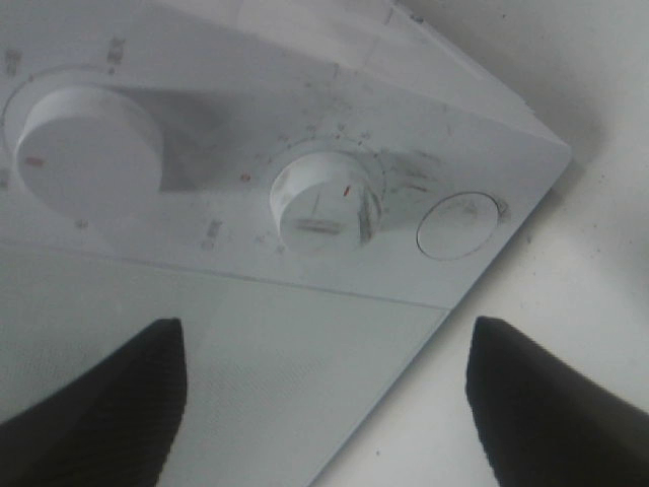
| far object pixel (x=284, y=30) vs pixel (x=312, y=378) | pixel (x=312, y=378) |
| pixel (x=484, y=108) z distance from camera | 187 mm |
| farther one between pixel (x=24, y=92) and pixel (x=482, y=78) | pixel (x=482, y=78) |
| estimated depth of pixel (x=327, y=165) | 162 mm |
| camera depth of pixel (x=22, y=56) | 131 mm |
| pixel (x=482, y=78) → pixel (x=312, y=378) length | 165 mm |
